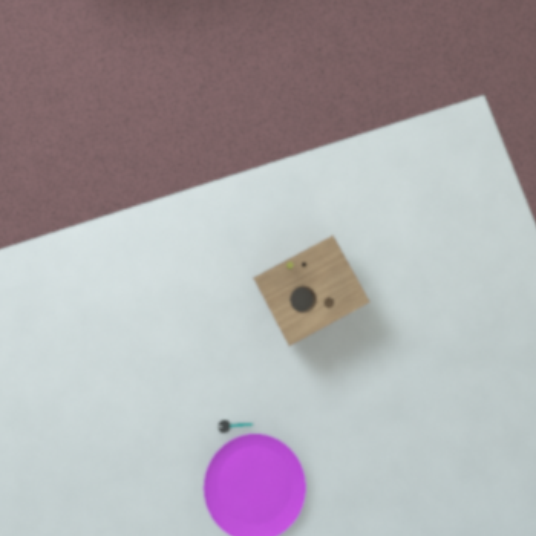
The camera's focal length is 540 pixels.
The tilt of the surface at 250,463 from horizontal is 0 deg.
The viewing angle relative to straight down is 3 deg.
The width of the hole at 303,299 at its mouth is 1.5 inches.
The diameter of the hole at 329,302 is 0.6 inches.
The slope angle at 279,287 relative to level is 0 deg.
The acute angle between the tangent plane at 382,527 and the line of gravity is 90 deg.
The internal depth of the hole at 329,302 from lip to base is 0.4 inches.
